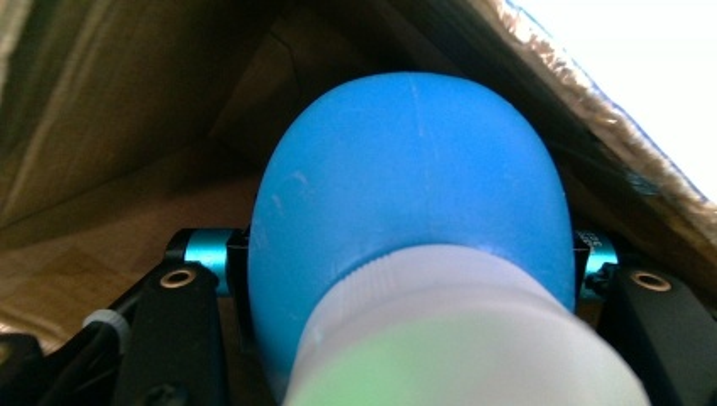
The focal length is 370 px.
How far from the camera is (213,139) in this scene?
0.711 ft

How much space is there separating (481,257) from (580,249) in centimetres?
4.5

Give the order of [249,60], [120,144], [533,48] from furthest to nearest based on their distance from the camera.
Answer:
[249,60], [120,144], [533,48]

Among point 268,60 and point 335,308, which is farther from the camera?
point 268,60

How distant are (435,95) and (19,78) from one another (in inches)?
3.08

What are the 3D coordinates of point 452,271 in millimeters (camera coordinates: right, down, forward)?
(17, 12, 65)

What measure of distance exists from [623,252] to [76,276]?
0.138 m

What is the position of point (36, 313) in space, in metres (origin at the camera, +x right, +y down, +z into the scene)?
(-0.064, 0.022, 0.073)

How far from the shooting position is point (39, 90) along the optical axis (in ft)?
0.227

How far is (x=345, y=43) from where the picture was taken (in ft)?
0.677

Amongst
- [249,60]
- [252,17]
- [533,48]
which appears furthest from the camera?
[249,60]

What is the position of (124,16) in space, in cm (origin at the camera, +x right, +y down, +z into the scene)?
(-5.1, -4.1, 7.9)

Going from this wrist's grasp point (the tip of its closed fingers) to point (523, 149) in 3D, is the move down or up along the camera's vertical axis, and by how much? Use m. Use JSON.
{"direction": "up", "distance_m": 0.019}

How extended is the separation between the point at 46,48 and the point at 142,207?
0.231 feet

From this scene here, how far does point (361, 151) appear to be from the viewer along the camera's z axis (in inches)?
3.15

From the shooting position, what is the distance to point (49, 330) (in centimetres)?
7.0

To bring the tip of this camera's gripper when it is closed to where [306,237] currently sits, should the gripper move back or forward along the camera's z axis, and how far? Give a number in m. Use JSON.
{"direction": "back", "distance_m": 0.033}

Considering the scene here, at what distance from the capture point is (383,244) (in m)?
0.075

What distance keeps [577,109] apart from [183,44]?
4.42 inches

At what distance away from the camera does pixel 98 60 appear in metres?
0.080

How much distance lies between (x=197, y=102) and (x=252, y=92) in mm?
58

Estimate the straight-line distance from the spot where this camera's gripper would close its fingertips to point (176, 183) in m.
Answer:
0.095

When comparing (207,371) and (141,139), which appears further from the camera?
(141,139)

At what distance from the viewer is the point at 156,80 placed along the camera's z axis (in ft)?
0.367

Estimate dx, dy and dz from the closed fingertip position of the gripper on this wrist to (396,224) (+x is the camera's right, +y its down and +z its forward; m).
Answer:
(-0.002, -0.003, -0.039)

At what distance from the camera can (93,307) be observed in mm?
80

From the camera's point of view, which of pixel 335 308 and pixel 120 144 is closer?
pixel 335 308
